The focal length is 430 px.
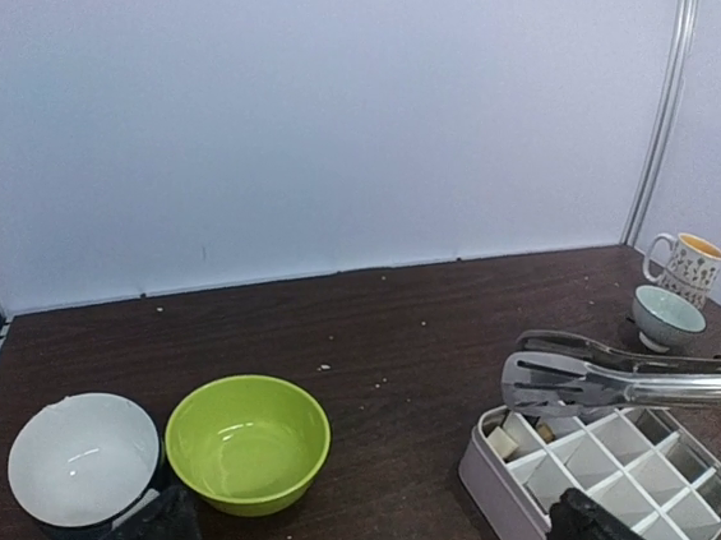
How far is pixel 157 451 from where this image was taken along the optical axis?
230mm

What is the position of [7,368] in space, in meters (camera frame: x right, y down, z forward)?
(-0.377, 0.097, 0.342)

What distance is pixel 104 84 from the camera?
39.1cm

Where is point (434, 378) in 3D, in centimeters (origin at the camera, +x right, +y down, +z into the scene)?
(7.3, 10.7, 41.0)

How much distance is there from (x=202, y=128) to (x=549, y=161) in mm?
552

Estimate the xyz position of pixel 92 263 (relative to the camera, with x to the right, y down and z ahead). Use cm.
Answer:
(-33.8, -1.2, 47.1)

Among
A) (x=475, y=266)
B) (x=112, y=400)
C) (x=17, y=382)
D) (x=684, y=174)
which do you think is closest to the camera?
(x=112, y=400)

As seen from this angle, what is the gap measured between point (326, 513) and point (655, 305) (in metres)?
0.511

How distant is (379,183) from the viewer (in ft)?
1.896

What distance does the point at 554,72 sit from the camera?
59.9cm

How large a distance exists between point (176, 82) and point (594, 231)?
801 millimetres

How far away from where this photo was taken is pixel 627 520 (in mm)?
239

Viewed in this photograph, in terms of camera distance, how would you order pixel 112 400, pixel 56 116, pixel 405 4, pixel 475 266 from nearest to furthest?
pixel 112 400 < pixel 56 116 < pixel 405 4 < pixel 475 266

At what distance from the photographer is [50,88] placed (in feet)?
1.196

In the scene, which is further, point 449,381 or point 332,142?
point 332,142

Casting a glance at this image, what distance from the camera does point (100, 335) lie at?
16.29 inches

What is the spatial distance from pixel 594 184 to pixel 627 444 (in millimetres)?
602

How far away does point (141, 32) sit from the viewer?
15.00 inches

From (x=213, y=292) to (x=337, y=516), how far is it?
1.076 ft

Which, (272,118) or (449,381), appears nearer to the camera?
(449,381)

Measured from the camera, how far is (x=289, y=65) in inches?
18.23

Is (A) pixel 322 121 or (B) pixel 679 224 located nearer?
(A) pixel 322 121

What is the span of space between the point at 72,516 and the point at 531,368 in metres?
0.325
